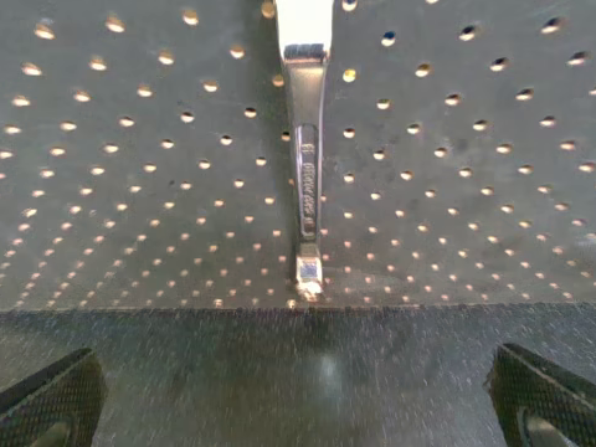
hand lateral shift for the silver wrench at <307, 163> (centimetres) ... 0.2 to the right
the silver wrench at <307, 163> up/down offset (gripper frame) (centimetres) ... 2.3 up
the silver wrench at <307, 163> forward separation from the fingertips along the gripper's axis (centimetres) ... 9.1
